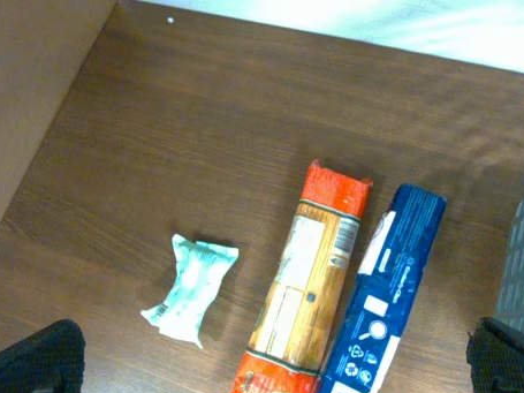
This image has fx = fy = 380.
Suppose a hand passes sideways just in front of the lens, blocking the orange pasta packet at 283,355 earlier than the pale green packet at 204,259. From which side, right or left, did it enter?
Answer: Right.
After rotating the picture half a turn, is the pale green packet at 204,259 on the left or right of the orange pasta packet at 283,355?
Answer: Right.
